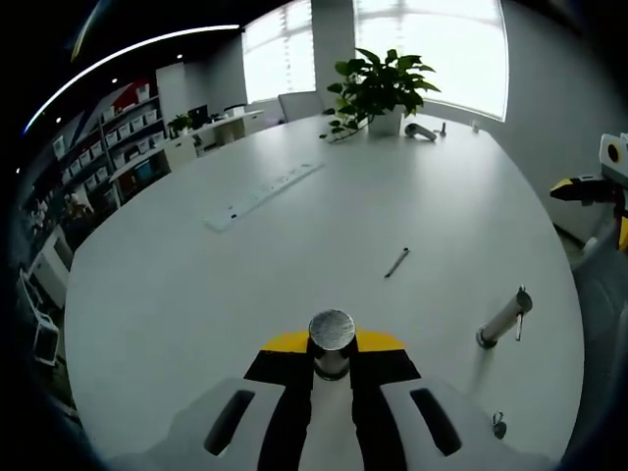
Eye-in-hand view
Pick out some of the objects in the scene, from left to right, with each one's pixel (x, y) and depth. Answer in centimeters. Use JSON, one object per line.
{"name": "green potted plant", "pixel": [180, 124], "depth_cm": 198.2}
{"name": "white power strip", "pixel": [219, 222], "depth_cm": 30.9}
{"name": "gray chair", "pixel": [299, 105], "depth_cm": 133.8}
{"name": "green potted plant", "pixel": [374, 91], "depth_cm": 59.0}

